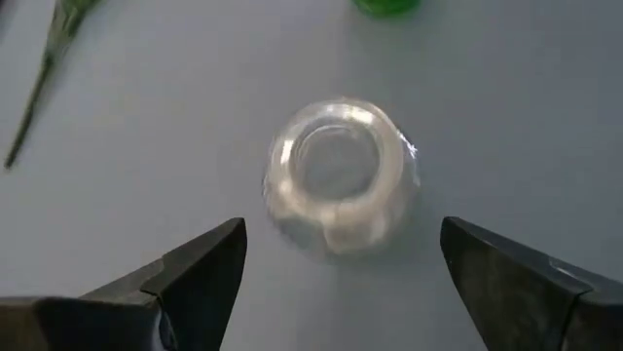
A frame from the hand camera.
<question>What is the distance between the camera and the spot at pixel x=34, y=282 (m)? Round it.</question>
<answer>about 0.23 m</answer>
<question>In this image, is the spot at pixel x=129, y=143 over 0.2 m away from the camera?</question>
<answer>yes</answer>
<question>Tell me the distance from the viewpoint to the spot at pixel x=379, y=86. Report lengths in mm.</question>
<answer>about 230 mm</answer>
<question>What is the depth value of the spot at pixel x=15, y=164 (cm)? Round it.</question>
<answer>about 26 cm</answer>
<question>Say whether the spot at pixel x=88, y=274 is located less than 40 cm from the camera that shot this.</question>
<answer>yes</answer>
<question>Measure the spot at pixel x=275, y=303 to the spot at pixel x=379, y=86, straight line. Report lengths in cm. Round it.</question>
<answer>about 17 cm</answer>
